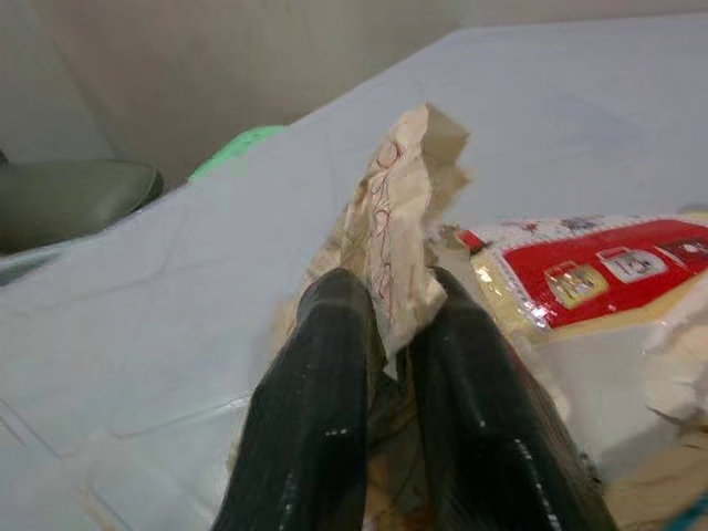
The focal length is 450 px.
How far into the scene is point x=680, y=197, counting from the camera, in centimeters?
Approx. 24.7 cm.
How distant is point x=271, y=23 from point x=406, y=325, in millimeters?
Approx. 1001 mm.
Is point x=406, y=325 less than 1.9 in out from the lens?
No.
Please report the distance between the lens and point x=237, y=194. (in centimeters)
Approx. 35.4 cm.
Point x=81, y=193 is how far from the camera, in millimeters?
Approx. 917 mm.
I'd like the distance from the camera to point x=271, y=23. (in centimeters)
Approx. 92.2 cm.
